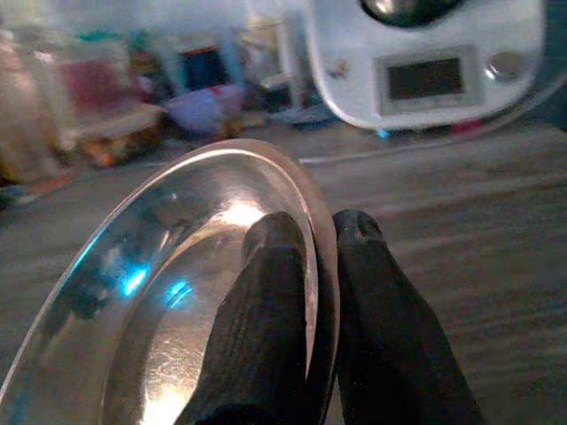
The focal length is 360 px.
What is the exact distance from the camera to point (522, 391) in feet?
0.50

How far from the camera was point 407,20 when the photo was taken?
1.461 feet

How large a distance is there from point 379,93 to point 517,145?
0.545 ft

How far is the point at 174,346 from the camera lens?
0.471 feet

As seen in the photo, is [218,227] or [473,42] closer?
[218,227]

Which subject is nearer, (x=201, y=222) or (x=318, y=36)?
(x=201, y=222)

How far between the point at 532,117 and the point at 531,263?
0.27 m

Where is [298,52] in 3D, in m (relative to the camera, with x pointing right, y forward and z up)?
(0.026, 0.603, 0.261)

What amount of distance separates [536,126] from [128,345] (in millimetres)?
463

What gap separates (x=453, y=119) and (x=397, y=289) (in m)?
0.41

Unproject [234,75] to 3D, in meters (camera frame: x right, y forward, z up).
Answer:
(-0.087, 0.647, 0.238)

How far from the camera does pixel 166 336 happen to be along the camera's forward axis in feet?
0.49

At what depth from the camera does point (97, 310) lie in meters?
0.17

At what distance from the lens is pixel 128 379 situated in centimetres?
14.7

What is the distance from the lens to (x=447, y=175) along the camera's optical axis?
347mm

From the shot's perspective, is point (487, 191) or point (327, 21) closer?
point (487, 191)

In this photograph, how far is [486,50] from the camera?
413 mm

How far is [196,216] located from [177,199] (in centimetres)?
1.1

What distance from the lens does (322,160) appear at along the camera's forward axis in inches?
17.60

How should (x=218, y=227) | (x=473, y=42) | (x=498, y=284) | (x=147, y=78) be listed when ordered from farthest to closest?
1. (x=147, y=78)
2. (x=473, y=42)
3. (x=498, y=284)
4. (x=218, y=227)

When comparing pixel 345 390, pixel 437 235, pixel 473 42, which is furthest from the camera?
pixel 473 42

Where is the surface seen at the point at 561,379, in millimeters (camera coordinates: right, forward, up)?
(120, 155, -74)

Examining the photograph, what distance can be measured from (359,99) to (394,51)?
7.2cm
